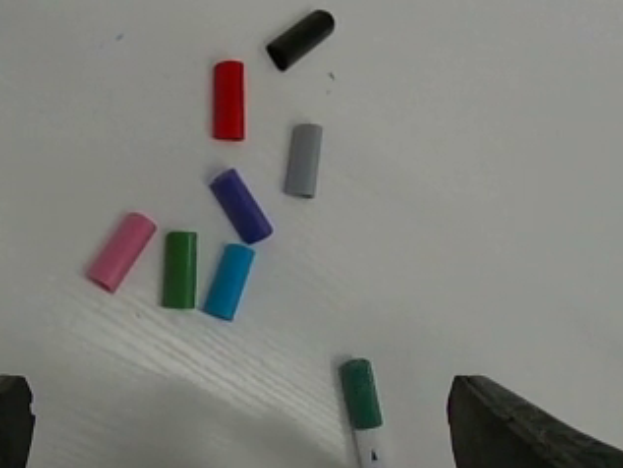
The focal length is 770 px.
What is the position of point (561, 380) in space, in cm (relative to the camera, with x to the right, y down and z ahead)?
(13.4, 7.9, 41.4)

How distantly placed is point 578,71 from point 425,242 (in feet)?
0.46

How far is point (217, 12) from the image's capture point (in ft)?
1.03

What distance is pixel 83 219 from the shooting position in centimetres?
28.1

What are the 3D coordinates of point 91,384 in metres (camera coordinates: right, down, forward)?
(-0.082, 0.056, 0.280)

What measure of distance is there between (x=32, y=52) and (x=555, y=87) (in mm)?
267

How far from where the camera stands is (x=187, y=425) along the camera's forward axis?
0.983 ft

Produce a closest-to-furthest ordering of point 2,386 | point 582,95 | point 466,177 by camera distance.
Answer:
point 2,386, point 466,177, point 582,95

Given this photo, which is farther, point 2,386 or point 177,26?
point 177,26

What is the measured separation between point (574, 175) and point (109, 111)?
0.26 meters

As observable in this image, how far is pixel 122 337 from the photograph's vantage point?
0.942 ft

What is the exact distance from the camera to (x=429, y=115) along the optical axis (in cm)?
37.0

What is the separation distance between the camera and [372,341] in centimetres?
34.9

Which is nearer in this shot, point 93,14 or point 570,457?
point 570,457

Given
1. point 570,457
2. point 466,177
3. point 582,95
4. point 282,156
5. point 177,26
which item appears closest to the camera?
point 570,457

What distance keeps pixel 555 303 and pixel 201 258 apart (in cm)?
20.5

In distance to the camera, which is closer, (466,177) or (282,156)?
(282,156)

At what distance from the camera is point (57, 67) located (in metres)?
0.28

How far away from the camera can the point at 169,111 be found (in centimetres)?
30.0

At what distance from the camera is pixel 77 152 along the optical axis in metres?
0.28

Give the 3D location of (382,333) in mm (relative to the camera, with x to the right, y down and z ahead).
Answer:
(32, 46, 352)

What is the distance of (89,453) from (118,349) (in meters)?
0.04

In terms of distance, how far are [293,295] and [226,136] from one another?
72mm
